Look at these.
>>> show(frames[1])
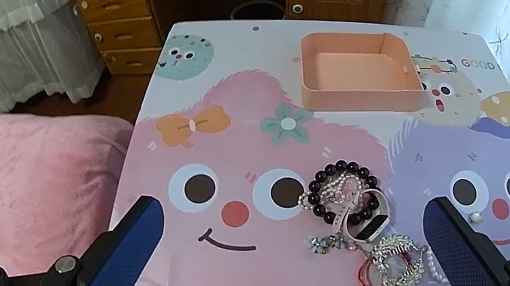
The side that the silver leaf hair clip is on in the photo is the right.
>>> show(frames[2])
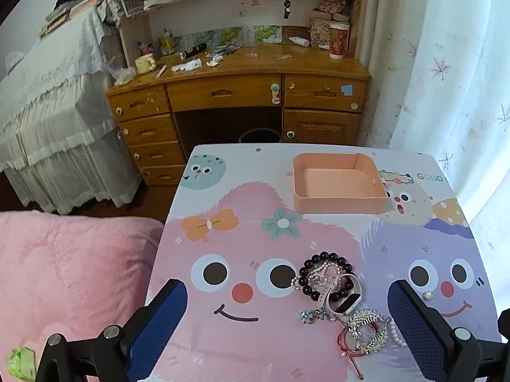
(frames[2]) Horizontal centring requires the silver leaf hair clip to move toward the left.
